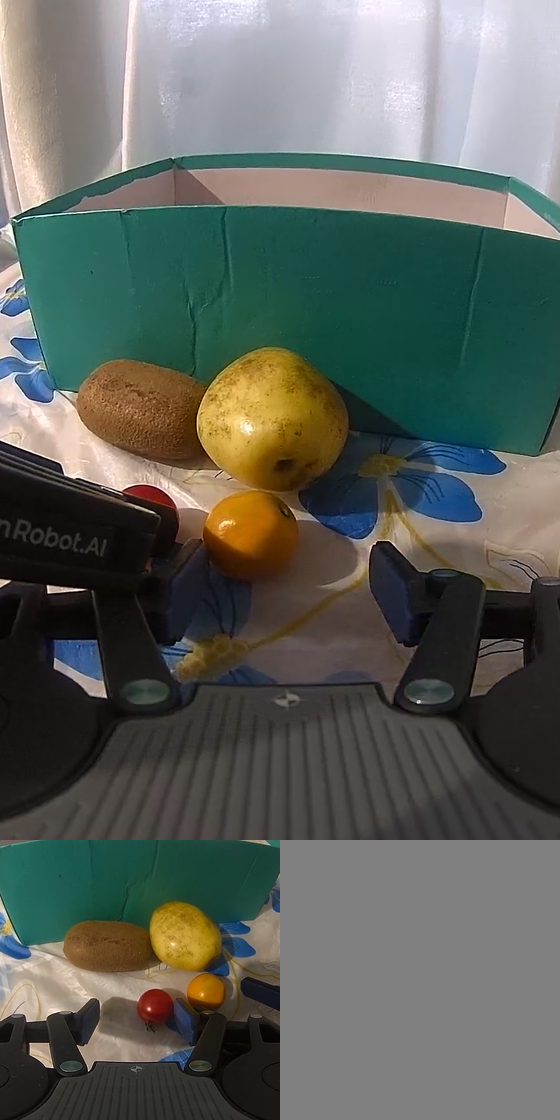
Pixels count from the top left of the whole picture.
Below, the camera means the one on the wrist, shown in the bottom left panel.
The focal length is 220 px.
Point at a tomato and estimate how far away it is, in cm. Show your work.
Position in the image: (155, 1005)
Edges: (140, 1018), (170, 996)
Size in pixels = sqrt((170 - 140)^2 + (1018 - 996)^2) = 37 px
Real size ≈ 2.8 cm
Distance from the camera = focal length * real size / size in pixels = 220 * 2.8 / 37 = 16.6 cm
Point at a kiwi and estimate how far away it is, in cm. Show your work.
Position in the image: (107, 947)
Edges: (63, 945), (151, 948)
Size in pixels = sqrt((151 - 63)^2 + (948 - 945)^2) = 88 px
Real size ≈ 7.3 cm
Distance from the camera = focal length * real size / size in pixels = 220 * 7.3 / 88 = 18.2 cm
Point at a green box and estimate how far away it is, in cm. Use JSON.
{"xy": [135, 885], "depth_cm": 17.3}
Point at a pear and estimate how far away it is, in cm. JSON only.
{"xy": [185, 935], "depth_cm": 16.3}
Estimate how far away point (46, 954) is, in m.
0.195
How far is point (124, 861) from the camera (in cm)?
15.1
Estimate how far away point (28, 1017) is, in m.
0.158
